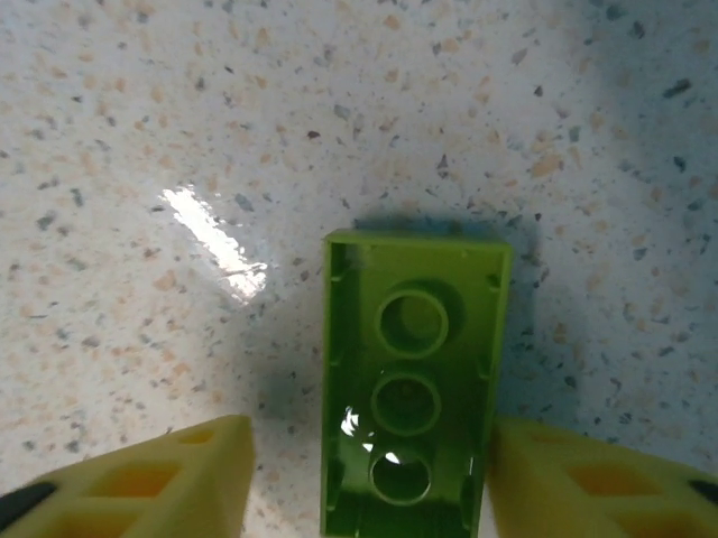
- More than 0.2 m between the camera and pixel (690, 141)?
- no
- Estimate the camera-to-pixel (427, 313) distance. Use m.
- roughly 0.082 m
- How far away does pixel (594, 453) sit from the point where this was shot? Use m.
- roughly 0.071 m
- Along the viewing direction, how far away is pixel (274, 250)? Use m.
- roughly 0.092 m
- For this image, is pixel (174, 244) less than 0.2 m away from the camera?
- yes
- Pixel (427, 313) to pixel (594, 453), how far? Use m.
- roughly 0.035 m
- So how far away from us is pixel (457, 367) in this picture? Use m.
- roughly 0.084 m
